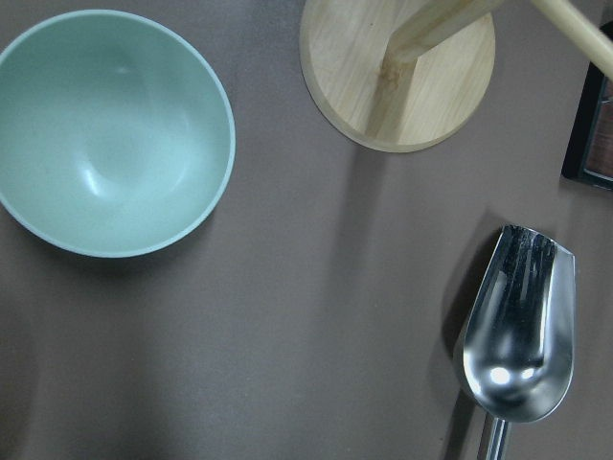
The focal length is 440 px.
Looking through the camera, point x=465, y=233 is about 13.9 inches away.
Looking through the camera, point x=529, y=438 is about 15.1 inches away.
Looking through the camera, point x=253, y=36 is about 12.1 inches away.
